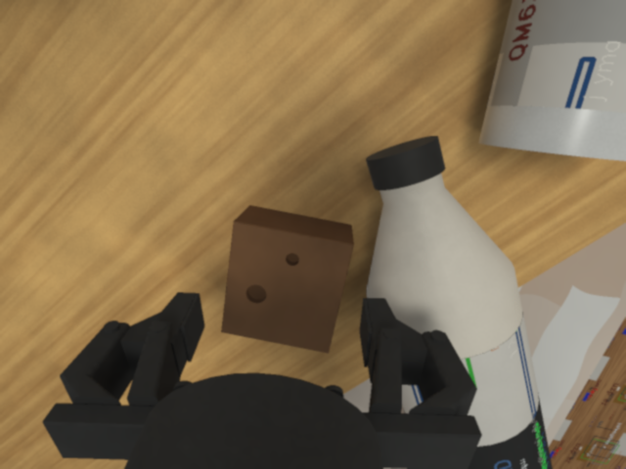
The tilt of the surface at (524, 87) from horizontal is 58°.
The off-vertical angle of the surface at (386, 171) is 53°.
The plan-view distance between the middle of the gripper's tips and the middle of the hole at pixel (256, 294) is 21 millimetres.
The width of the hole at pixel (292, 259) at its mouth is 6 millimetres.
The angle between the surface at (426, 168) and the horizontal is 22°.
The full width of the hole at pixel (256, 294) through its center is 10 millimetres.
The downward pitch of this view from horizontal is 71°.
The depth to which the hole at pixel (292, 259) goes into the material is 4 millimetres.
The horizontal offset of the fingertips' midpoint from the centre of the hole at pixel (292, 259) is 8 millimetres.
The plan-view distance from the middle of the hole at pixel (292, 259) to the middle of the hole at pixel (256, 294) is 26 millimetres.
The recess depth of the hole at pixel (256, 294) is 4 millimetres.
